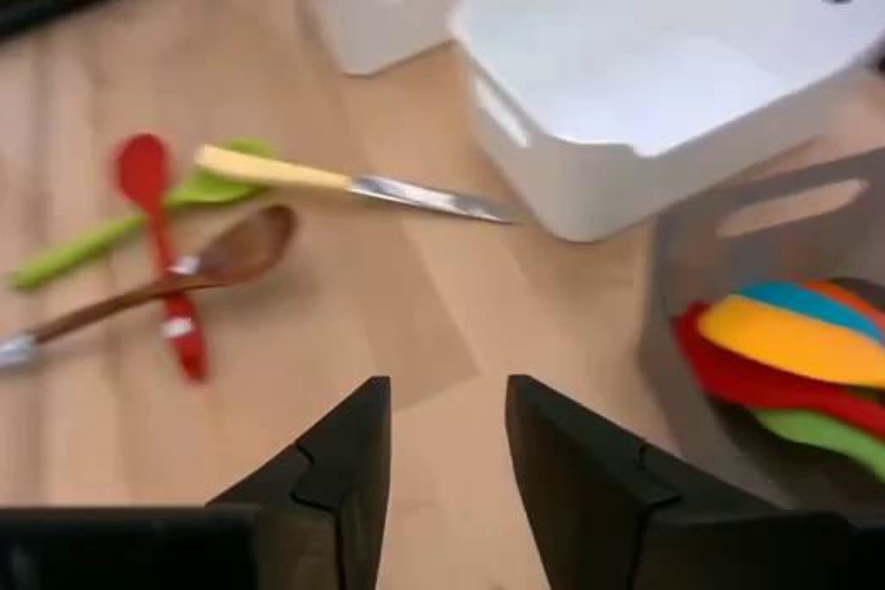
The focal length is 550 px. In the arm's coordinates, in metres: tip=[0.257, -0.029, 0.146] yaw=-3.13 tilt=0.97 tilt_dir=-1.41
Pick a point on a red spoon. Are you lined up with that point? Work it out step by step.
Red spoon: pixel (144, 170)
Going straight down, the gripper lands at: (495, 549)
Error right in the image ≈ -0.213 m
Error up in the image ≈ 0.245 m
Image right, in the arm's axes = (cos(yaw), sin(yaw)) = (cos(-3.13), sin(-3.13)) = (-1.000, -0.012)
Image up, in the arm's axes = (-sin(yaw), cos(yaw)) = (0.012, -1.000)
Move = error right × image right + error up × image up = -0.213 × (-1.000, -0.012) + 0.245 × (0.012, -1.000) = (0.216, -0.242) m
New position = tip + move = (0.257, -0.029) + (0.216, -0.242) = (0.473, -0.271) m
Distance to move = √(0.216² + (-0.242)²) = 0.324 m
Lined up (within 0.02 m)? 0.324 ≥ 0.02, so no
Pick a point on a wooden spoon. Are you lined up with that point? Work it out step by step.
Wooden spoon: pixel (175, 285)
Going straight down, the gripper lands at: (495, 549)
Error right in the image ≈ -0.168 m
Error up in the image ≈ 0.143 m
Image right, in the arm's axes = (cos(yaw), sin(yaw)) = (cos(-3.13), sin(-3.13)) = (-1.000, -0.012)
Image up, in the arm's axes = (-sin(yaw), cos(yaw)) = (0.012, -1.000)
Move = error right × image right + error up × image up = -0.168 × (-1.000, -0.012) + 0.143 × (0.012, -1.000) = (0.170, -0.141) m
New position = tip + move = (0.257, -0.029) + (0.170, -0.141) = (0.427, -0.170) m
Distance to move = √(0.170² + (-0.141)²) = 0.221 m
Lined up (within 0.02 m)? 0.221 ≥ 0.02, so no
